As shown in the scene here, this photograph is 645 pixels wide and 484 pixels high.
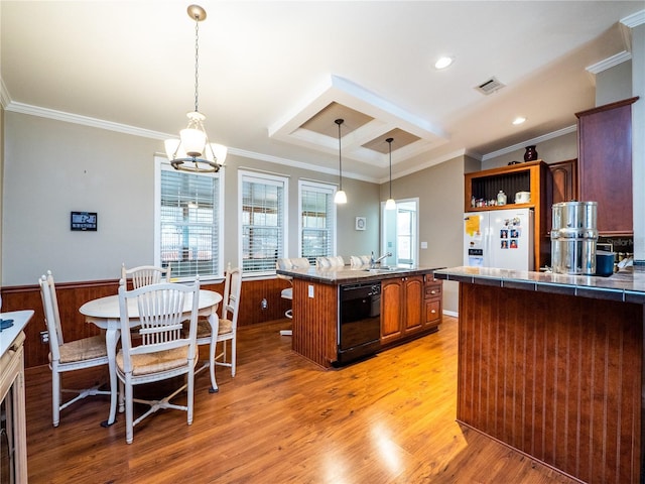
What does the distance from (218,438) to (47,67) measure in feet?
10.4

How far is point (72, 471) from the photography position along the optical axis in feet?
5.15

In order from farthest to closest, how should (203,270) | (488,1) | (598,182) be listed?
(203,270), (598,182), (488,1)

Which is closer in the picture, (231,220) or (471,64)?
(471,64)

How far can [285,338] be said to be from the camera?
376 centimetres

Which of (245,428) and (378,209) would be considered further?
(378,209)

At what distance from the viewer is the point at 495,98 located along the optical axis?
3.29 m

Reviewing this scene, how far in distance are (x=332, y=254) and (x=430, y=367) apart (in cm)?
289

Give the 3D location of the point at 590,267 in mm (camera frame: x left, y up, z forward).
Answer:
(-1559, -150, 1655)

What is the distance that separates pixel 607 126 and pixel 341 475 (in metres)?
3.38

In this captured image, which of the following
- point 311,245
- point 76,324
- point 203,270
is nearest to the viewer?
point 76,324

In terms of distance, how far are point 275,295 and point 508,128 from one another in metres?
4.36

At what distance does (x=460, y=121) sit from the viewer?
3.82 meters

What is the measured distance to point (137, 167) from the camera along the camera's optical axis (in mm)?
3438

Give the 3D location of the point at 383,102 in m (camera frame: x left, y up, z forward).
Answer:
(-0.67, 1.54, 3.14)

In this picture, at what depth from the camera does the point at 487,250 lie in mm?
4512

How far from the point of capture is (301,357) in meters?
3.16

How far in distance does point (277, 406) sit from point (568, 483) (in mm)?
1802

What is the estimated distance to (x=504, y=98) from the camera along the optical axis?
10.9 feet

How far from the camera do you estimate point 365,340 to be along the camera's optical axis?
3.04m

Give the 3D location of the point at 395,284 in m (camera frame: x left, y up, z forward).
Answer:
(-0.86, -0.50, 3.35)

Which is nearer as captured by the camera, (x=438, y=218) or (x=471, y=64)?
(x=471, y=64)

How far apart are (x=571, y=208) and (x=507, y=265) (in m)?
3.03
